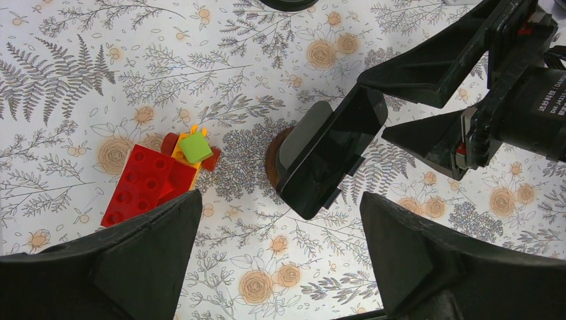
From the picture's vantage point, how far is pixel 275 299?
339 mm

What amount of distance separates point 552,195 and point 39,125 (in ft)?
2.223

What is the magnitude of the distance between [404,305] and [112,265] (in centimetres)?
9.1

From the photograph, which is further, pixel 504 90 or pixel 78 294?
pixel 504 90

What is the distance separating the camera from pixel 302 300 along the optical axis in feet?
1.128

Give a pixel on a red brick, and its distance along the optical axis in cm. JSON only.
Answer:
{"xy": [147, 183], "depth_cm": 21.4}

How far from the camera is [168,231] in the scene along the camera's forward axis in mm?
109

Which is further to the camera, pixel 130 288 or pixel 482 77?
pixel 482 77

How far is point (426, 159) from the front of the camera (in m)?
0.276

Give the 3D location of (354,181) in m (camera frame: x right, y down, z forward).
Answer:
(0.090, 0.024, 0.368)

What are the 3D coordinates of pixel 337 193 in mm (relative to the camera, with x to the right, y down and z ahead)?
(54, 31, 294)

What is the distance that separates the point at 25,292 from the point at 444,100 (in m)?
0.214

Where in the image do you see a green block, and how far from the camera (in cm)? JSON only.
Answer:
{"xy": [195, 149], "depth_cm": 28.5}

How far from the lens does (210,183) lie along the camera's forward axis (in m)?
0.340

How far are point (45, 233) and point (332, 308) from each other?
1.103ft

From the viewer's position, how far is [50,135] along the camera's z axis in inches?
12.51

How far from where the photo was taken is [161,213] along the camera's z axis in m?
0.108

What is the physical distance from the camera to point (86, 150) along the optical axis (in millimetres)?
322

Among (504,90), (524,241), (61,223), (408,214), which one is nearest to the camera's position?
(408,214)
